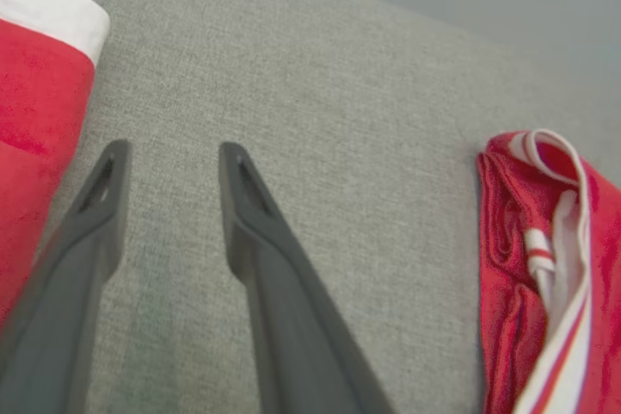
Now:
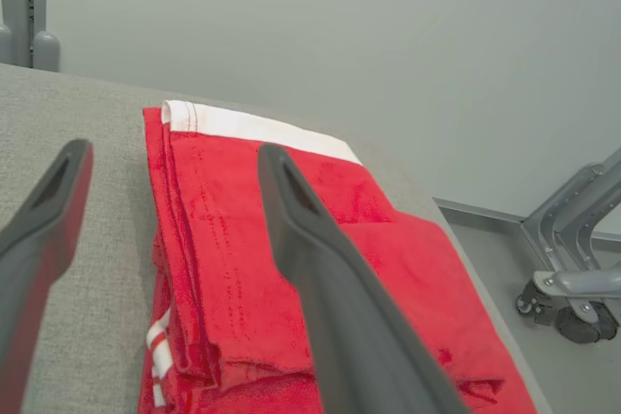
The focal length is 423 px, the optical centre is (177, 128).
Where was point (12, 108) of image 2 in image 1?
[257, 19]
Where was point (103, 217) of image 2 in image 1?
[401, 216]
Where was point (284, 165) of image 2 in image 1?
on the gripper
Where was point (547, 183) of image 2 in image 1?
out of view
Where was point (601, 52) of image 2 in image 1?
out of view
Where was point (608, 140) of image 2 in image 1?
out of view
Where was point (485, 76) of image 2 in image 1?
out of view
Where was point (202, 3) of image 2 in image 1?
out of view
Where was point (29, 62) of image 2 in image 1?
out of view
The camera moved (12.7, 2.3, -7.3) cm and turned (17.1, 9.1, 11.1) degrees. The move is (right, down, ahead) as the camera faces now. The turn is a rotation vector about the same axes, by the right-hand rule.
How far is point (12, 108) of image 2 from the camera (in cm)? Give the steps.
Same point in image 1: (257, 19)
Lens distortion: small
Corrected for the turn = (257, 19) rotated by (-17.1, -9.1, -11.1) degrees = (178, 141)
Disparity in x = 178 − 12 = 166 px
Pixels from centre = 178 − 177 = 1 px
Depth = (focal length × move right − pixels from centre × move ahead) ÷ disparity = (423 × 12.7 − 1 × (-7.3)) ÷ 166 = (5372.1 − (-7.3)) ÷ 166 = 5379.4 ÷ 166 = 32.4 cm
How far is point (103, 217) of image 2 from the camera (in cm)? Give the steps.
Same point in image 1: (401, 216)
Lens distortion: small
Corrected for the turn = (401, 216) rotated by (-17.1, -9.1, -11.1) degrees = (362, 306)
Disparity in x = 362 − 103 = 259 px
Pixels from centre = 362 − 177 = 185 px
Depth = (focal length × move right − pixels from centre × move ahead) ÷ disparity = (423 × 12.7 − 185 × (-7.3)) ÷ 259 = (5372.1 − (-1350.5)) ÷ 259 = 6722.6 ÷ 259 = 26.0 cm
